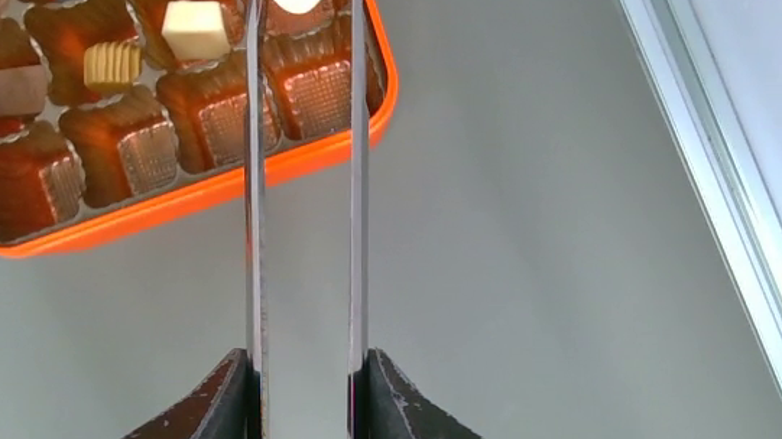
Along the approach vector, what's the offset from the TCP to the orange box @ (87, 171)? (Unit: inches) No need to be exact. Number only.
4

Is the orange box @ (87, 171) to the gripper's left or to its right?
left

